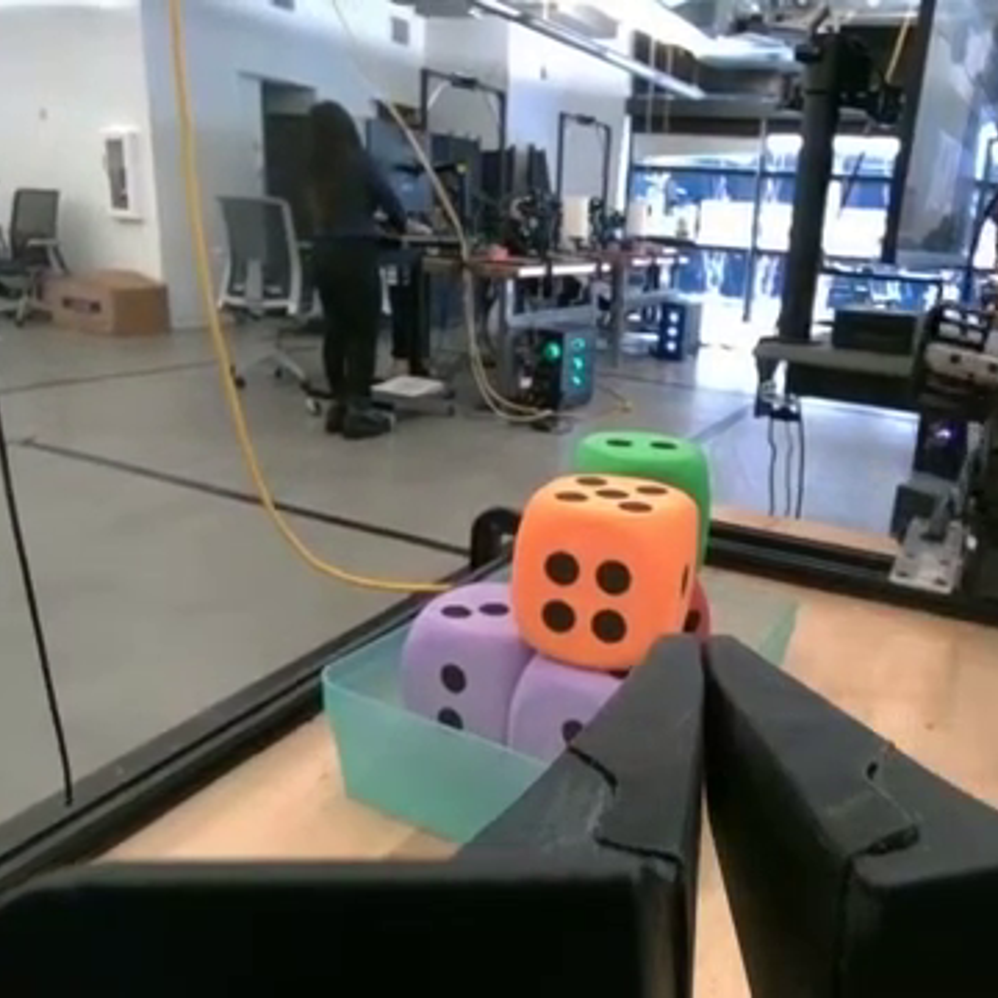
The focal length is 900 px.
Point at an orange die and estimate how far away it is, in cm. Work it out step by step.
Position in the image: (611, 528)
Edge pixels: (513, 562), (692, 582)
Apparent span = √((692 - 513)² + (582 - 562)²) = 180 px
True span ≈ 8.6 cm
Depth = focal length · true span / apparent span = 900 · 8.6 / 180 = 43.0 cm
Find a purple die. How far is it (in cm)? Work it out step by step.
Position in the image: (469, 655)
Edge pixels: (408, 635), (522, 669)
Apparent span = √((522 - 408)² + (669 - 635)²) = 119 px
True span ≈ 6.2 cm
Depth = focal length · true span / apparent span = 900 · 6.2 / 119 = 46.9 cm
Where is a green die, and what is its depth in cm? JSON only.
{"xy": [658, 458], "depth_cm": 50.8}
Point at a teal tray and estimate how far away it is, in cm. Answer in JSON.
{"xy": [425, 772], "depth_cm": 43.4}
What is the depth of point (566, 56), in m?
5.42
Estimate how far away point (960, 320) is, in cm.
50.9
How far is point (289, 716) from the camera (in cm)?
52.3
